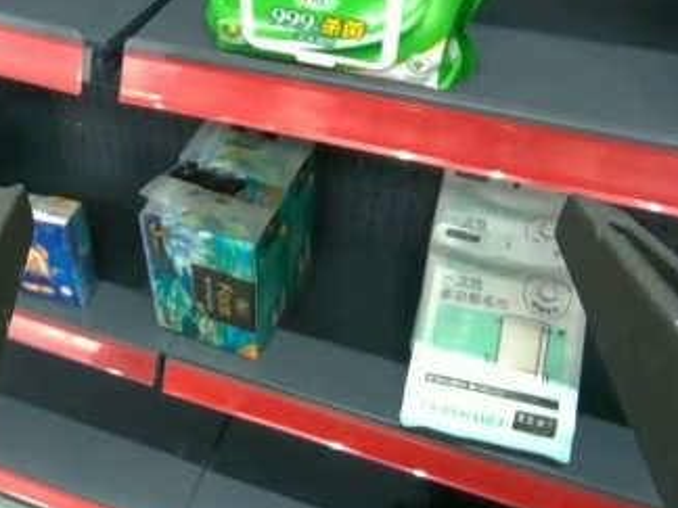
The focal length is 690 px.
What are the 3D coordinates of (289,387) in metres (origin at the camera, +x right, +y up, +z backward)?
(-0.055, -0.147, -0.762)

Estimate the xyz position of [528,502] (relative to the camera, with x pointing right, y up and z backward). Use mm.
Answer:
(189, -253, -734)

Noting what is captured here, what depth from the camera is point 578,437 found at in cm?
78.0

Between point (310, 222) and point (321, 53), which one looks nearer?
point (321, 53)

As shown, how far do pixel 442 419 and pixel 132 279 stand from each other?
405mm

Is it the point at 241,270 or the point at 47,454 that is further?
the point at 47,454

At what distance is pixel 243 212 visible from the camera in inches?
26.67

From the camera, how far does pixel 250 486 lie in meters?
1.034

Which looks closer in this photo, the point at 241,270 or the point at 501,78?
the point at 501,78

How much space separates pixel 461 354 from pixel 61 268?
0.451m

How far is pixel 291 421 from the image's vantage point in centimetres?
75.7

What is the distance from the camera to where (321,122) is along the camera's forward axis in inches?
19.90

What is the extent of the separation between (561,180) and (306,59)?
19.6 cm

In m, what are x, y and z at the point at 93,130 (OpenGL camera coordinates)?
(-0.321, 0.162, -0.868)

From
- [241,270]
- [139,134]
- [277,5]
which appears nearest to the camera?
[277,5]

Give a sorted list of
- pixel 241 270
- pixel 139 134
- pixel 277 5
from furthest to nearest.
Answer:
pixel 139 134 → pixel 241 270 → pixel 277 5

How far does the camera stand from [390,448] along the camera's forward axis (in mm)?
741

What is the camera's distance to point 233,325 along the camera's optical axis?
754 millimetres

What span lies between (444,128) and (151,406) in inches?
31.19

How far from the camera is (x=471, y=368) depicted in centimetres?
74.7

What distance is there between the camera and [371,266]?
0.901 meters

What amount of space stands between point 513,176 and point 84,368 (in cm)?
87.9

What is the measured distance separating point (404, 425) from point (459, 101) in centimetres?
37.5
